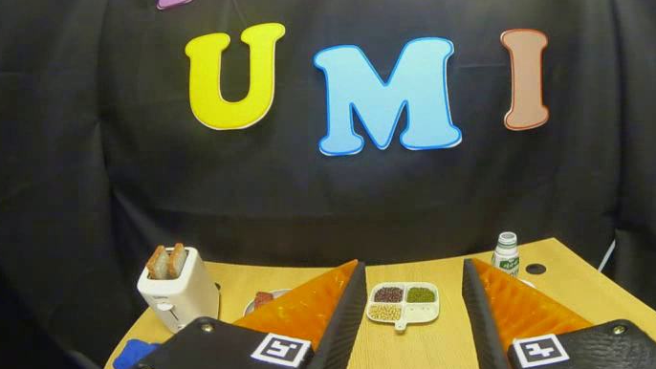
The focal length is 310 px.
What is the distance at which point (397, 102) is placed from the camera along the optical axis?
738mm

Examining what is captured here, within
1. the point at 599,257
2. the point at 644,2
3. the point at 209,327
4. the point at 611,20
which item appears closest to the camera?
the point at 209,327

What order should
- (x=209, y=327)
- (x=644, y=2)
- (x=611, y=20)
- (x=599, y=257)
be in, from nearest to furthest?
(x=209, y=327) < (x=644, y=2) < (x=611, y=20) < (x=599, y=257)

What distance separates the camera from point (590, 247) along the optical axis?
2.526ft

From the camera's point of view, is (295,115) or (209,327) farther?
(295,115)

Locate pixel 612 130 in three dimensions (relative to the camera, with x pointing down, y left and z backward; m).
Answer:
(-0.157, -0.823, -0.628)

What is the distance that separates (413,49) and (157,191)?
2.942 ft

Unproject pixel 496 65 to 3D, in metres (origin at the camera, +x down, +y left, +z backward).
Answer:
(-0.356, -0.429, -0.674)

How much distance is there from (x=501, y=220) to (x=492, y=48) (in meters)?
0.569

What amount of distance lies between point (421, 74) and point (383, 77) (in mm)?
96

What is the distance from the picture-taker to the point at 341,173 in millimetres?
811

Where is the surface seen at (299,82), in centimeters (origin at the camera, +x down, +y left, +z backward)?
(-28.8, 8.2, -75.8)

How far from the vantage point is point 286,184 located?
2.746 ft

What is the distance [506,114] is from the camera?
0.711 meters

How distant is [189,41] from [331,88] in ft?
1.537

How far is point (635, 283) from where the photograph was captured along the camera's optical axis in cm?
60.2

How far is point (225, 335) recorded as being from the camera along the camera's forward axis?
0.085m

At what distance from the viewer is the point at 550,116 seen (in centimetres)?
69.7

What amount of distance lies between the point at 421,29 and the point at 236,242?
85.3 centimetres

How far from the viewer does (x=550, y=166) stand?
74.4 centimetres

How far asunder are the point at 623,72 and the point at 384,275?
995mm

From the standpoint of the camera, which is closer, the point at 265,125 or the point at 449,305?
the point at 449,305

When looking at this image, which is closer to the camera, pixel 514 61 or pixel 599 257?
pixel 514 61
